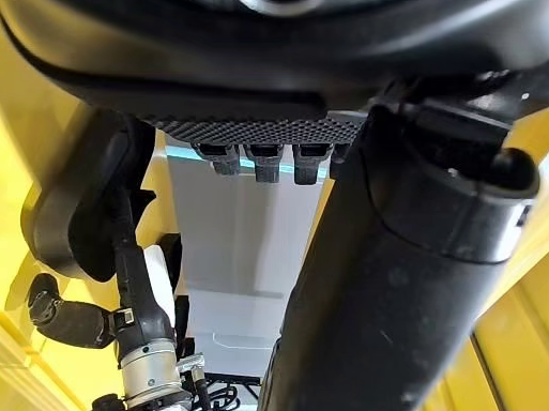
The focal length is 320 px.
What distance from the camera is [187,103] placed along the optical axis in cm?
7.0

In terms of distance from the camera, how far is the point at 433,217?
0.205 ft

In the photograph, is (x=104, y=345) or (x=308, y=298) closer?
(x=308, y=298)

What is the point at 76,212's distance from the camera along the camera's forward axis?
12.56 inches

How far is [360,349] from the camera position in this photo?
3.02 inches

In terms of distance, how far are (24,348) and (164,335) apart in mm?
160

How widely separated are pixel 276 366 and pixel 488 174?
0.08 meters

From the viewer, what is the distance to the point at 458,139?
2.35 inches

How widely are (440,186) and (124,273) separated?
1.048ft

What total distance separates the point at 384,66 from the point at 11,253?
363mm

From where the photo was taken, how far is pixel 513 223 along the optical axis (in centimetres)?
5.8

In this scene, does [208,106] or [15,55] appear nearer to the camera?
[208,106]

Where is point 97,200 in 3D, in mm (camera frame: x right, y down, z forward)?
(-176, -5, 340)

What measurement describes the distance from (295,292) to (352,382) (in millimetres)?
27

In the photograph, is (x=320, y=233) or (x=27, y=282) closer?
(x=320, y=233)

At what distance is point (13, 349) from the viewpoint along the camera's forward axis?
334mm

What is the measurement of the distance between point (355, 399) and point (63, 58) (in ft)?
0.32

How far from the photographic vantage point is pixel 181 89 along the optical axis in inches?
2.66

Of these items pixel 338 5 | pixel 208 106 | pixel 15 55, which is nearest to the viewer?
pixel 338 5

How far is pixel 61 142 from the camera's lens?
0.34 metres

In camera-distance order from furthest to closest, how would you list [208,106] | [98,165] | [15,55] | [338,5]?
[98,165] → [15,55] → [208,106] → [338,5]

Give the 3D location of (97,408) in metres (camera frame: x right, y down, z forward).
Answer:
(-0.150, 0.174, 0.290)

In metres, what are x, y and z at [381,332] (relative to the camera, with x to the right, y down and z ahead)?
(0.025, 0.030, 0.074)
